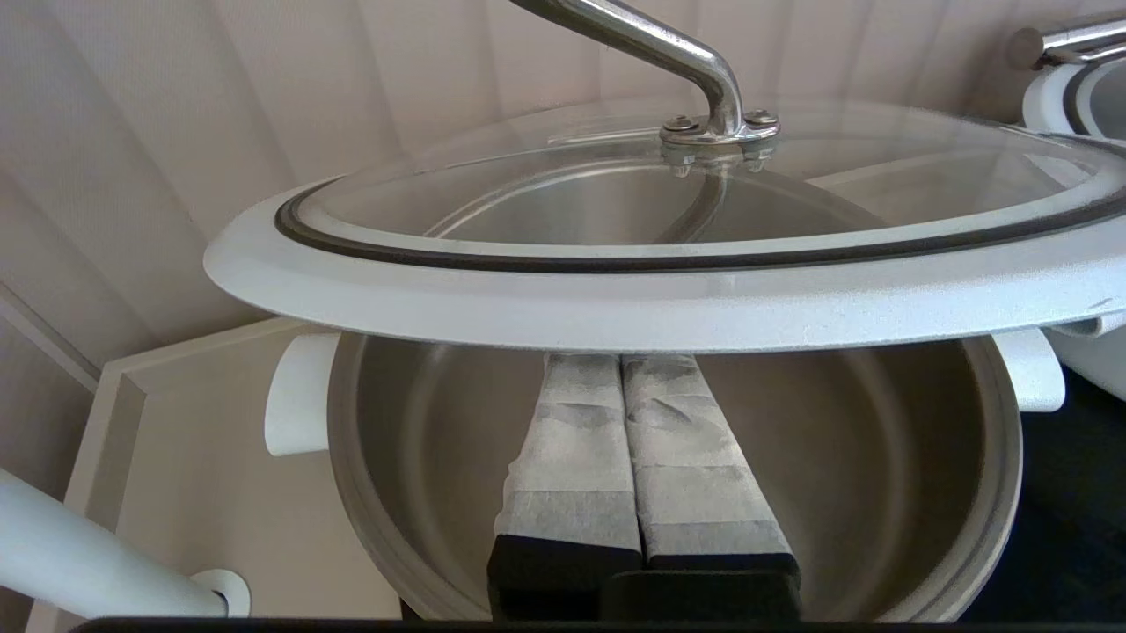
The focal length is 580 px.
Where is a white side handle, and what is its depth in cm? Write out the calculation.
Position in the image: (299, 388)
Opposite edges: (293, 454), (306, 335)
Size in the image = sqrt((306 - 293)**2 + (454 - 335)**2) = 120 px
True size ~ 6.6 cm
Depth = focal length * true size / size in the image = 580 * 6.6 / 120 = 31.9 cm
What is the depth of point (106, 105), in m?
0.361
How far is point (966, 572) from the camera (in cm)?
20.3
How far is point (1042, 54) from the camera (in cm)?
42.4
